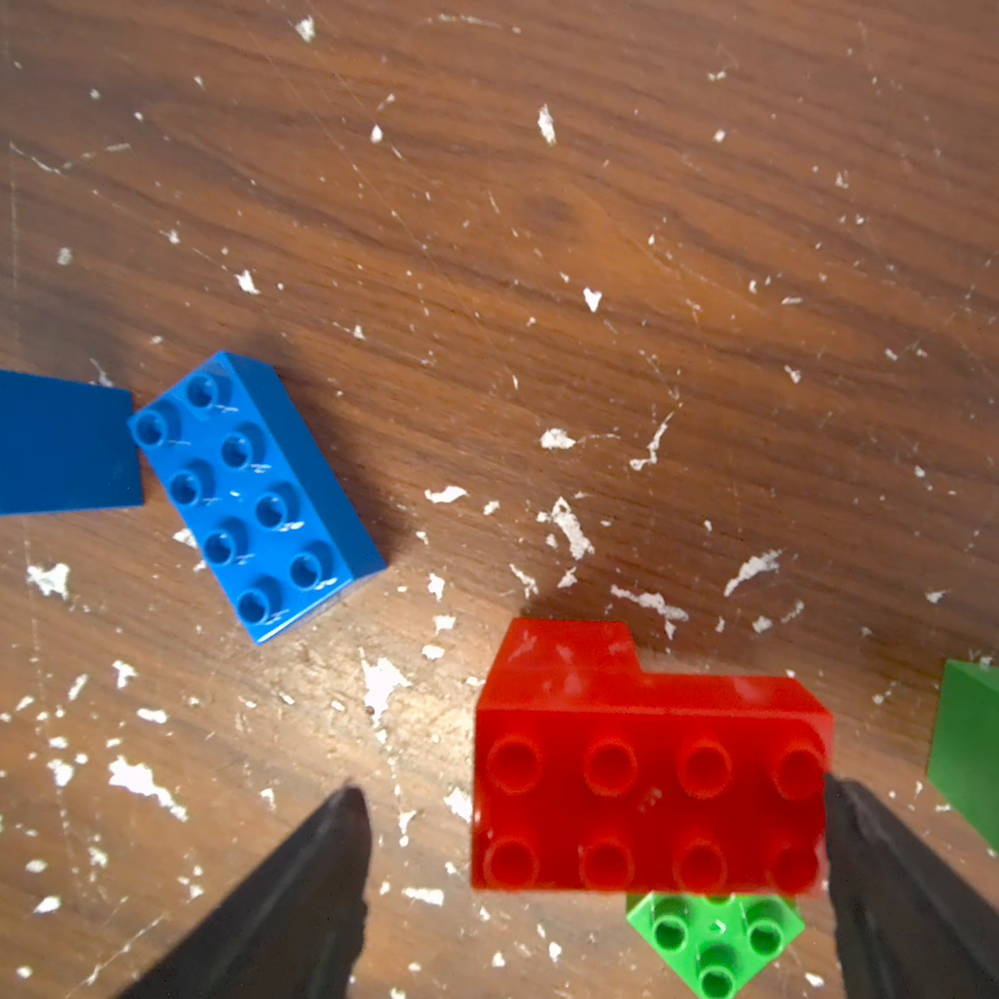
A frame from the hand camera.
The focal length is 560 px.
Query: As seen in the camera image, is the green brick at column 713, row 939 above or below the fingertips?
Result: below
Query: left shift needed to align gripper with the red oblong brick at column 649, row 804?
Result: no
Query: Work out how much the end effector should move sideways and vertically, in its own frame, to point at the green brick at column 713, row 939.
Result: 1.3 inches to the right and 2.4 inches down
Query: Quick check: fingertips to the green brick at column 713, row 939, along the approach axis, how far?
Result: 0.6 inches
